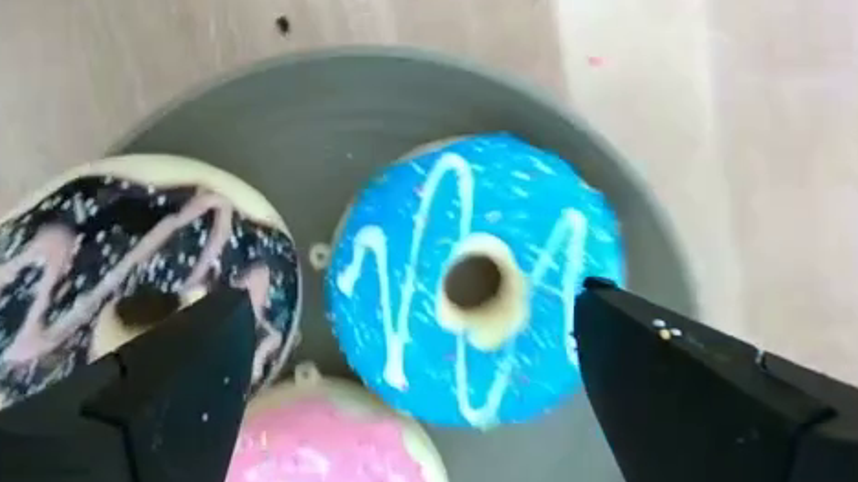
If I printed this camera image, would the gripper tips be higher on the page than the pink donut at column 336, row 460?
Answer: Yes.
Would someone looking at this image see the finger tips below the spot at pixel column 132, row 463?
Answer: No.
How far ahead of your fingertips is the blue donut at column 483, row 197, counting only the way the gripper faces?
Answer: Around 3.8 centimetres to go.
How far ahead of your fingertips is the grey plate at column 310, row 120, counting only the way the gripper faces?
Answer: Around 6.7 centimetres to go.
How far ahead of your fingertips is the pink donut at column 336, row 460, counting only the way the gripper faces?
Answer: Around 2.4 centimetres to go.
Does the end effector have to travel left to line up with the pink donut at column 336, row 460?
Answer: Yes
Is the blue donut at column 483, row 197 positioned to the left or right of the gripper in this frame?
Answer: Right for the blue donut at column 483, row 197.
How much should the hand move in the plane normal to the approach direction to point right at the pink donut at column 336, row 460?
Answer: It's 1.6 centimetres to the left and 6.2 centimetres down.
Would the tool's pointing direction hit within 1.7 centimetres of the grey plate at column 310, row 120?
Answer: No
